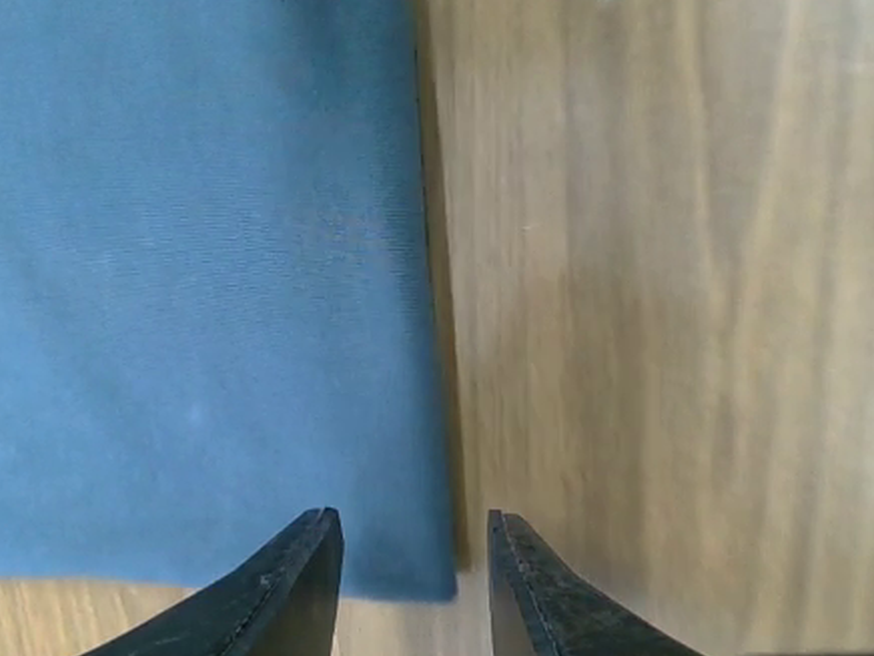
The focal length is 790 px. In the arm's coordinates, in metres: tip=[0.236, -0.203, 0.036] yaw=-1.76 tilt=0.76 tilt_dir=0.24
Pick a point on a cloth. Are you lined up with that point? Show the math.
Cloth: at (113, 297)
Going straight down, the gripper lands at: (445, 498)
Error right in the picture ≈ -0.080 m
Error up in the picture ≈ 0.042 m
Picture right, in the arm's axes = (cos(yaw), sin(yaw)) = (cos(-1.76), sin(-1.76)) = (-0.188, -0.982)
Picture up, in the arm's axes = (-sin(yaw), cos(yaw)) = (0.982, -0.188)
Move = error right × picture right + error up × picture up = -0.080 × (-0.188, -0.982) + 0.042 × (0.982, -0.188) = (0.056, 0.071) m
New position = tip + move = (0.236, -0.203) + (0.056, 0.071) = (0.292, -0.132) m
Length of the move = √(0.056² + 0.071²) = 0.090 m
Lined up (within 0.02 m)? 0.090 ≥ 0.02, so no
